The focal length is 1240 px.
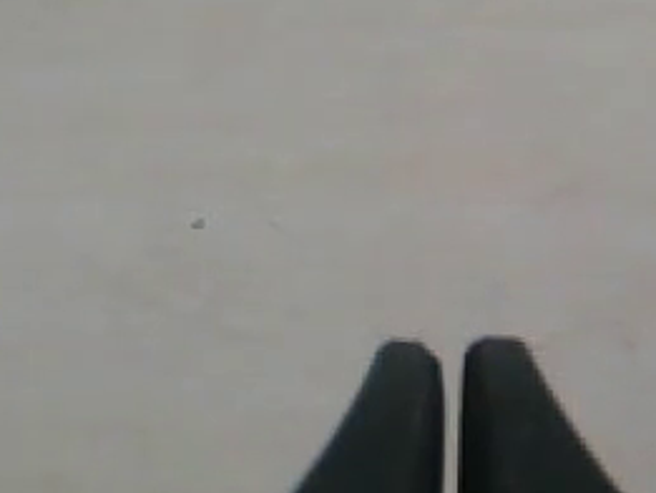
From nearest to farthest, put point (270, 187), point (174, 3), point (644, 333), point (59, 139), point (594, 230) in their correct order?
1. point (644, 333)
2. point (594, 230)
3. point (270, 187)
4. point (59, 139)
5. point (174, 3)

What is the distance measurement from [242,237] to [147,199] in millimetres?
41

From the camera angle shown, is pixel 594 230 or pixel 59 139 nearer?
pixel 594 230

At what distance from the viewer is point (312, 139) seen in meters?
0.431

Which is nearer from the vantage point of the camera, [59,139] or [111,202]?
[111,202]

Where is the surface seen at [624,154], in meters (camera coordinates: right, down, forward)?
(0.097, -0.030, 0.401)

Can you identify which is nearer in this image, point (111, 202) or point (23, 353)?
point (23, 353)

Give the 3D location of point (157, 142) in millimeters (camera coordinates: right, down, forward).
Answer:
(-60, -37, 442)

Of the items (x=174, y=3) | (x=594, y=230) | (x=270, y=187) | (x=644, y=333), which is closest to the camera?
(x=644, y=333)

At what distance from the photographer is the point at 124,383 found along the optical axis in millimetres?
363

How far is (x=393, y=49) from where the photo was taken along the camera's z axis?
1.524ft

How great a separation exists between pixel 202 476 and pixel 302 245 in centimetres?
8.6

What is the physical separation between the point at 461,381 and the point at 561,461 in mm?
15

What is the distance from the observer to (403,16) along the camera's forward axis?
1.573 ft

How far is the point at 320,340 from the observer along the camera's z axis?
1.189ft

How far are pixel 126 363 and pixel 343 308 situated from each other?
0.206 feet

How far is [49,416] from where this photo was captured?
359 millimetres

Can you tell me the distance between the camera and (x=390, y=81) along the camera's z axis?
1.471 ft

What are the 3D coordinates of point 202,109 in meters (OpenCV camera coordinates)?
(-0.045, -0.050, 0.453)

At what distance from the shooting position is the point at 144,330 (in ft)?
1.233

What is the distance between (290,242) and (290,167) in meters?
0.037

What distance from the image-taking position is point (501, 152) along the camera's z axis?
1.349 ft

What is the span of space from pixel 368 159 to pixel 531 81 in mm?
69
